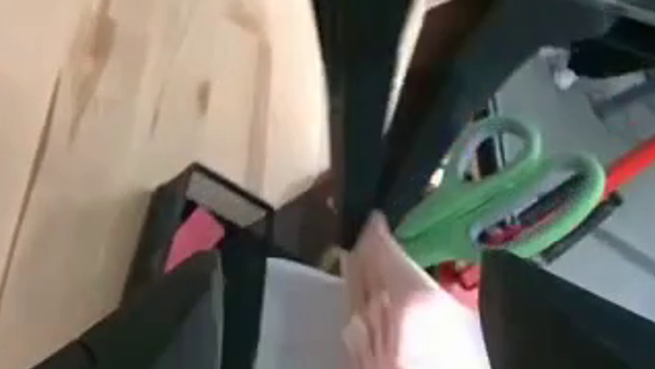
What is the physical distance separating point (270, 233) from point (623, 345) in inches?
10.69

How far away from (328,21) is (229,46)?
276 millimetres

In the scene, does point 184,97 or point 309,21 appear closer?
point 184,97

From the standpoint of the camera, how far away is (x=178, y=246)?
0.321 m

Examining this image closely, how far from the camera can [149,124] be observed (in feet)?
1.175

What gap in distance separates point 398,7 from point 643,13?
0.061 metres

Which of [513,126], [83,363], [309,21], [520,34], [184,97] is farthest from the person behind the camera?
[309,21]

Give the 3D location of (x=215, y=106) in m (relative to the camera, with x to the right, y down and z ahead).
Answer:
(-0.067, -0.047, 0.397)

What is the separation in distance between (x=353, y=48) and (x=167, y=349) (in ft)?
0.338

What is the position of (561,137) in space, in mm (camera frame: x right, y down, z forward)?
(1019, -210, 2969)

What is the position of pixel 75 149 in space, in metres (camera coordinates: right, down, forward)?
(-0.123, -0.017, 0.322)

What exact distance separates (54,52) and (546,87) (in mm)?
2994

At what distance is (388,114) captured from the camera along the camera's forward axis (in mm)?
169

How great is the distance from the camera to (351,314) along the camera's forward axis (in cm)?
17.0

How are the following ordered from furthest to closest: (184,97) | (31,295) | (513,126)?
(184,97)
(513,126)
(31,295)

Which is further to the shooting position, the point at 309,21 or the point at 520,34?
the point at 309,21

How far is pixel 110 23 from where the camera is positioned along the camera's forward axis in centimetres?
36.4

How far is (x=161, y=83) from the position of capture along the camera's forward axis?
0.374 m

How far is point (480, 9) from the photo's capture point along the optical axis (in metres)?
0.158

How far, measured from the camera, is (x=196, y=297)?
0.084m

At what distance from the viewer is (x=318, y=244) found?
0.311 metres

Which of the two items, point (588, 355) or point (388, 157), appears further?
point (388, 157)

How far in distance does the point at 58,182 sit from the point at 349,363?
0.199m
